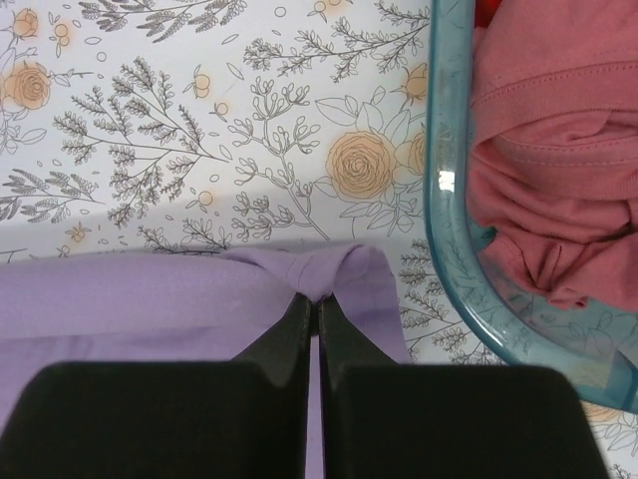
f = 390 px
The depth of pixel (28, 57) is 10 in.
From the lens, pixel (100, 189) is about 10 in away.
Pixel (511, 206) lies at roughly 8 in from the camera.
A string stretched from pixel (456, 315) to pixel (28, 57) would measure 12 in.
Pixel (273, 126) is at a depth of 9 in.
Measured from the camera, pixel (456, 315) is 9 in away.
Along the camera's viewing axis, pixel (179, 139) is 9 in out.
